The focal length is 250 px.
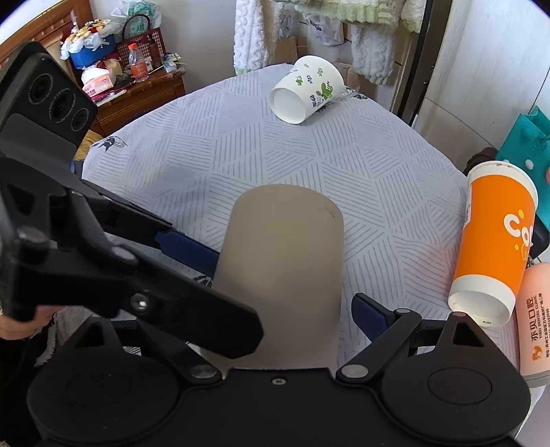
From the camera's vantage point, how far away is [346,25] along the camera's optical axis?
0.85m

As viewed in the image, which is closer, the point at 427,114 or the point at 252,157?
the point at 252,157

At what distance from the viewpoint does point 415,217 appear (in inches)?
8.69

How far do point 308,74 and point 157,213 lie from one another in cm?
22.8

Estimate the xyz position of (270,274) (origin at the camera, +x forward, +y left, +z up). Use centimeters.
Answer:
(10.6, 0.3, -1.4)

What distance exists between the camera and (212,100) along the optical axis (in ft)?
1.05

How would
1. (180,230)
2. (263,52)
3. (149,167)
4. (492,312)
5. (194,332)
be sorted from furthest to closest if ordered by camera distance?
(263,52)
(149,167)
(180,230)
(492,312)
(194,332)

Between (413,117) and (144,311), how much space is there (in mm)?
1346

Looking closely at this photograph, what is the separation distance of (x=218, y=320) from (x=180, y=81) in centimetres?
109.3

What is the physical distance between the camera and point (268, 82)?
34.3cm

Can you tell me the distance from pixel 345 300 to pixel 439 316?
8.5 cm

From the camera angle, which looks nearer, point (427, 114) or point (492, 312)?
point (492, 312)

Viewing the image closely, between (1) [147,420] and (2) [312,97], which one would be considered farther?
(2) [312,97]

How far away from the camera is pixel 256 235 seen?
11.7cm

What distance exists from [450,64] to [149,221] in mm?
935

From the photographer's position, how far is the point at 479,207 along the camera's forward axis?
0.17 metres

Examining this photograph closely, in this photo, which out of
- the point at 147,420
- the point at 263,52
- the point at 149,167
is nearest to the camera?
the point at 147,420

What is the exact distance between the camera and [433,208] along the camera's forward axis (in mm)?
227

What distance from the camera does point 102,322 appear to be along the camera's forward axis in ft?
0.24

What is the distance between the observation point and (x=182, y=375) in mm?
54

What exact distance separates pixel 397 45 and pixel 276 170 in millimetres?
942

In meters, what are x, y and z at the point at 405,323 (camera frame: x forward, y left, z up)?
(0.080, -0.046, -0.030)

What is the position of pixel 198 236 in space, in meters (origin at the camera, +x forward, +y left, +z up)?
(0.212, 0.067, 0.003)
